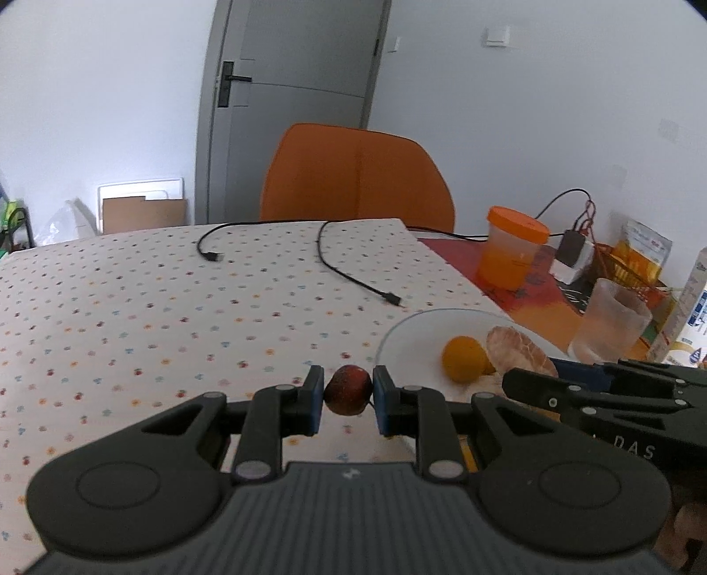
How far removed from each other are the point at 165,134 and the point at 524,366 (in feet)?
5.61

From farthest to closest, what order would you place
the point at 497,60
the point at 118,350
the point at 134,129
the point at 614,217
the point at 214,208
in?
the point at 214,208 → the point at 134,129 → the point at 497,60 → the point at 614,217 → the point at 118,350

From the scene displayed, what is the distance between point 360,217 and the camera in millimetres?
796

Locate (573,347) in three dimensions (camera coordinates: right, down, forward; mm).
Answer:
(280, 66, 343)

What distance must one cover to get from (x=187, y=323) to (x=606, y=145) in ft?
3.21

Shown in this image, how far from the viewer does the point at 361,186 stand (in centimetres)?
77.6

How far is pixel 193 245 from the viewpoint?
0.41 m

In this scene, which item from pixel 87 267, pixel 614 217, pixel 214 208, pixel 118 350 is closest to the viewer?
pixel 118 350

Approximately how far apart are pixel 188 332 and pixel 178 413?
218mm

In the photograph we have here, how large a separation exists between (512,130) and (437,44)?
1.968 feet

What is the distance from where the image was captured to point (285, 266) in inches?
15.98

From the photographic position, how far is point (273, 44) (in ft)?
4.05

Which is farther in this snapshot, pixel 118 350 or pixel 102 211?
pixel 102 211

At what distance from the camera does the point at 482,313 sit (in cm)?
31.7

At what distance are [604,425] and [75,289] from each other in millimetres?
466

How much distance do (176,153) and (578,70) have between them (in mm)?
1697

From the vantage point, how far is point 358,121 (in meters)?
1.66

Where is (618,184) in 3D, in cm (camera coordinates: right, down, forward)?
(68.1, -28.2, 59.4)

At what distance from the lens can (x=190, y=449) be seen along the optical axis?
0.203 feet

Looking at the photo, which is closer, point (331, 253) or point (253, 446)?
point (253, 446)

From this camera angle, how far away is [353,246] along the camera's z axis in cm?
48.5

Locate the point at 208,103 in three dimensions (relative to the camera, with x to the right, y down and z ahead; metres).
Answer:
(-0.689, -0.923, 1.277)

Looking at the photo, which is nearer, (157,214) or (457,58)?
(457,58)
